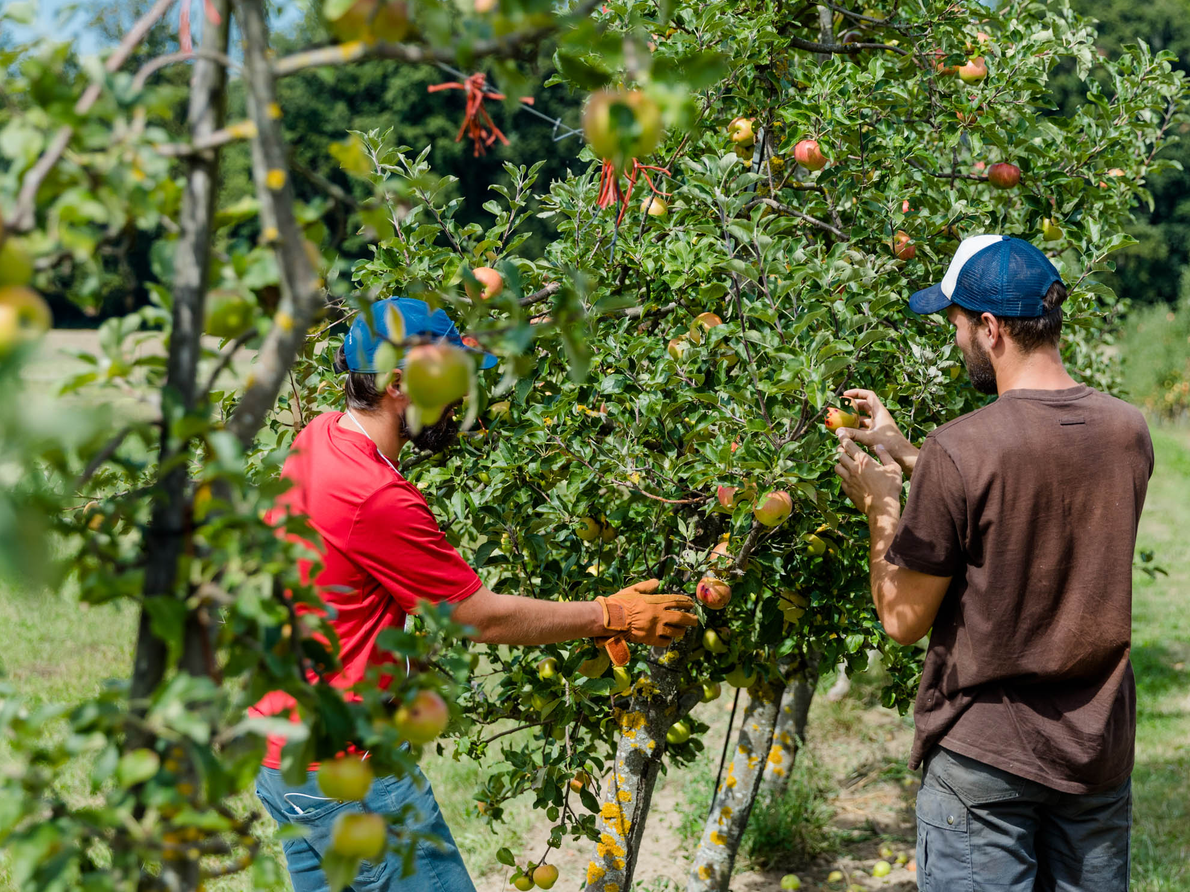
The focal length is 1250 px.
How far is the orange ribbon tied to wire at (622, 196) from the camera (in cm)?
276.4
